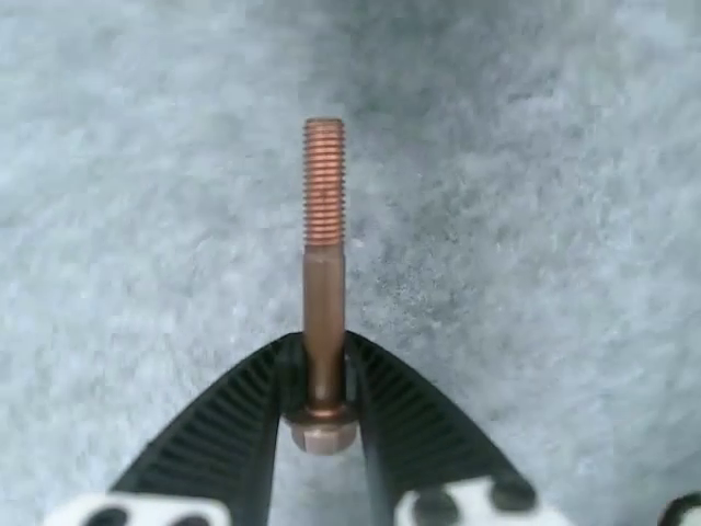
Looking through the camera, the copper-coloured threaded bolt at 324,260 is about 4.8 inches away.
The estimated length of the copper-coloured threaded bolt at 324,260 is 2.8 inches.
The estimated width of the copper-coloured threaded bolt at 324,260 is 0.4 inches.
